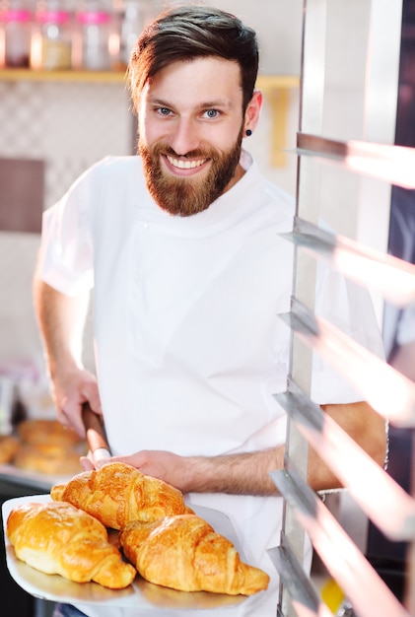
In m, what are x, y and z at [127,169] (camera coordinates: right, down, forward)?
(-0.17, -0.29, 1.88)

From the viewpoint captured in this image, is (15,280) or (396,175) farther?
(15,280)

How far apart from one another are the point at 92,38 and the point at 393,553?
199 cm

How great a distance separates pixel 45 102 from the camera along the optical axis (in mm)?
3557

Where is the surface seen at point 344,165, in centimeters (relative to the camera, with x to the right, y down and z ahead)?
(10, -11, 68)

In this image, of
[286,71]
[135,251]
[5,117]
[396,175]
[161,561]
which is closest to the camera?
[396,175]

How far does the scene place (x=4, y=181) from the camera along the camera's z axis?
3666 mm

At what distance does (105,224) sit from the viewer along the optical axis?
1.85 m

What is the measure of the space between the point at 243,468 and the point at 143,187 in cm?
63

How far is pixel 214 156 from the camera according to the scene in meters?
1.50

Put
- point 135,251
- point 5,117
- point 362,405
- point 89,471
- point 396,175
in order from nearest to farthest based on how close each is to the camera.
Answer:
point 396,175 < point 89,471 < point 362,405 < point 135,251 < point 5,117

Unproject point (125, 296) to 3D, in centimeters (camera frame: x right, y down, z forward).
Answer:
(-16, -2, 173)

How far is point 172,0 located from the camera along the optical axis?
7.53 ft

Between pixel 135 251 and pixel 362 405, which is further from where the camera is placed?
pixel 135 251

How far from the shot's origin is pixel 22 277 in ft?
12.1

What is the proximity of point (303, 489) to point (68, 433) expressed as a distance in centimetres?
247

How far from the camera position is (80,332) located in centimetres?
212

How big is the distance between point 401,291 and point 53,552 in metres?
0.54

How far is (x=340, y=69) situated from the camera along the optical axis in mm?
2816

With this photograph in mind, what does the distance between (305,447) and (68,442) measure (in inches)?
94.5

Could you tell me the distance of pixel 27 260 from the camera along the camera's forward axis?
366 centimetres

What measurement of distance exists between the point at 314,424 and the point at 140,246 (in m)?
1.00

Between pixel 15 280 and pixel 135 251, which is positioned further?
pixel 15 280
